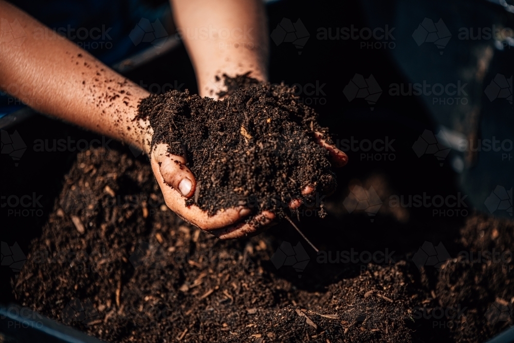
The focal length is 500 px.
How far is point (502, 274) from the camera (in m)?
0.55
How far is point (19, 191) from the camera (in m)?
0.52
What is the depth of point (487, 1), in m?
0.55
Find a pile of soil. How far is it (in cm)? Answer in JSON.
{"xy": [244, 144], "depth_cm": 41.3}
